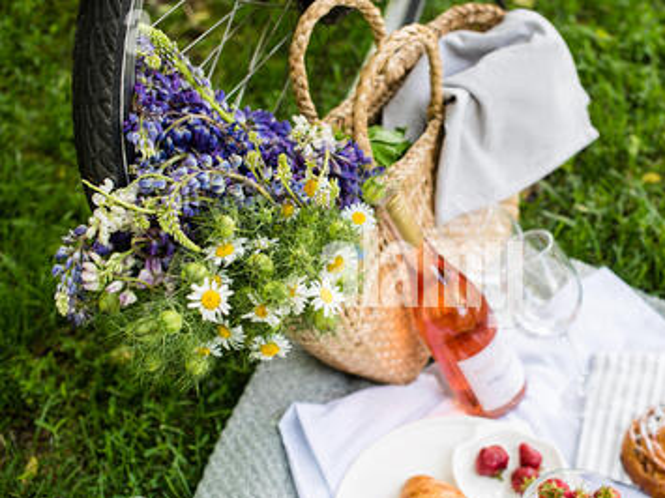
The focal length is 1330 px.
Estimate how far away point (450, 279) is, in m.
1.663
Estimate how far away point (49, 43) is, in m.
2.283
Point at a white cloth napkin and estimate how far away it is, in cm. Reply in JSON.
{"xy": [422, 399], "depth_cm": 176.9}
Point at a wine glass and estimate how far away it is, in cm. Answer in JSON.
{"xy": [544, 291], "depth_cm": 172.0}
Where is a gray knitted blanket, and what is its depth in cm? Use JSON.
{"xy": [263, 468], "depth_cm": 172.1}
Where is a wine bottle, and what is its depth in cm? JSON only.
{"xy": [459, 330], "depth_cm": 168.0}
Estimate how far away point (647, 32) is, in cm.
220.7
